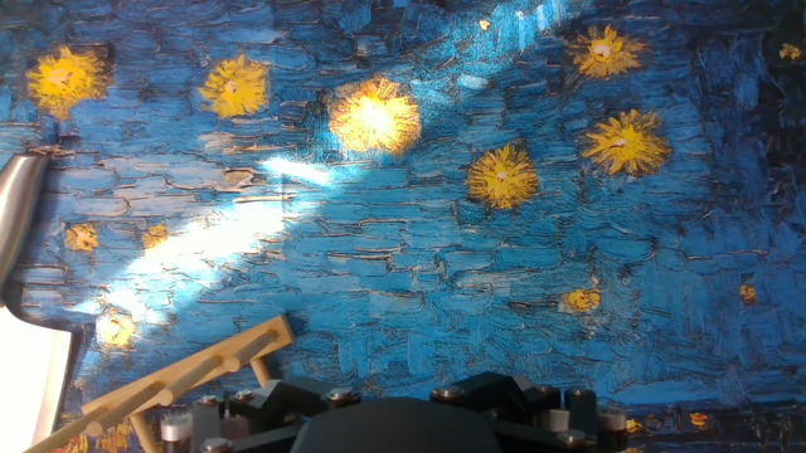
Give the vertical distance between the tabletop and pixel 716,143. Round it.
0 in

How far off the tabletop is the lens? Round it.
17 in

